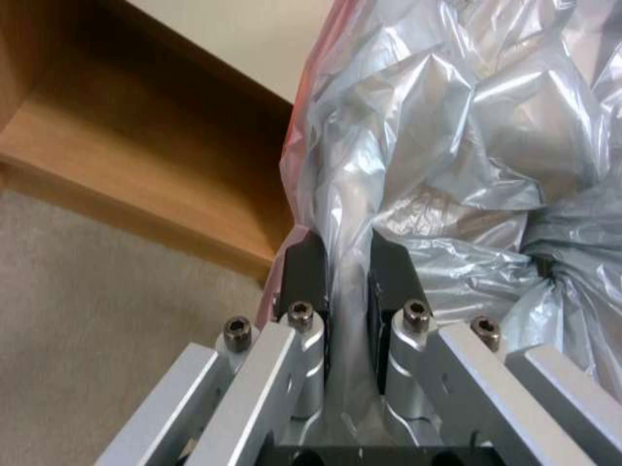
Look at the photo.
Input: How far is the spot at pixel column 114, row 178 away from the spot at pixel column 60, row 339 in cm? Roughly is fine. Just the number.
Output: 16
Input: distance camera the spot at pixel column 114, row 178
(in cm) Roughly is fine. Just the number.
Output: 42
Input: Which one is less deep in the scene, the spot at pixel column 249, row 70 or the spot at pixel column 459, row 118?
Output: spot at pixel column 459, row 118
